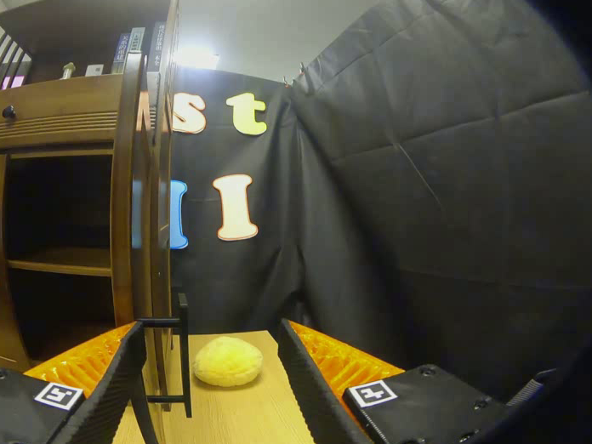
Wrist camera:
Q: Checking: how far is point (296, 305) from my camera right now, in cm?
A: Roughly 116.8 centimeters
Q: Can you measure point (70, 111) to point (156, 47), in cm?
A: Roughly 33.6 centimeters
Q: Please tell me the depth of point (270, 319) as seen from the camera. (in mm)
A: Roughly 1272 millimeters
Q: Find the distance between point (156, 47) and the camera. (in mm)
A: Roughly 479 millimeters
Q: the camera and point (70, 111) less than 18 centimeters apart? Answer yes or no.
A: No
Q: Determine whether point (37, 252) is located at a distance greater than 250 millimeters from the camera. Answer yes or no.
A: Yes
